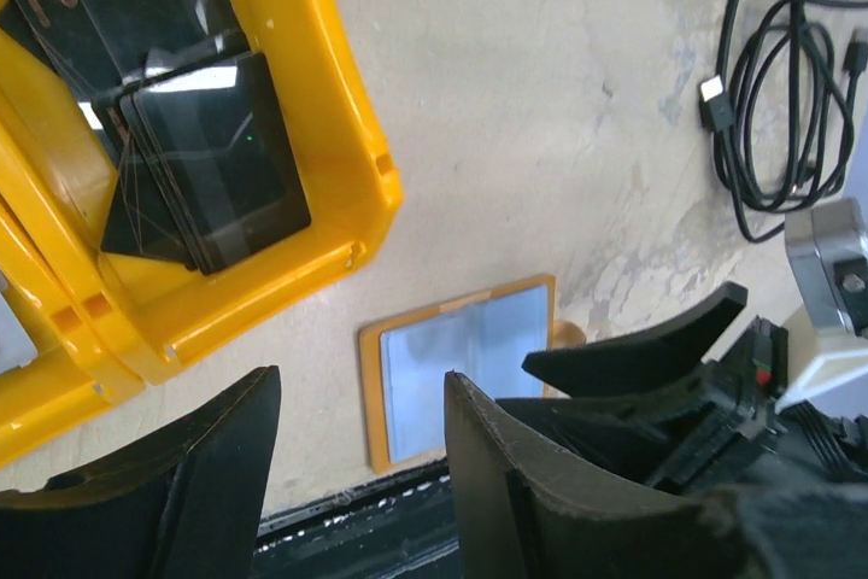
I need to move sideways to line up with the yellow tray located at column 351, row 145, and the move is 6 millimeters to the left.
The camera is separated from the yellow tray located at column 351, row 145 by 201 millimeters.
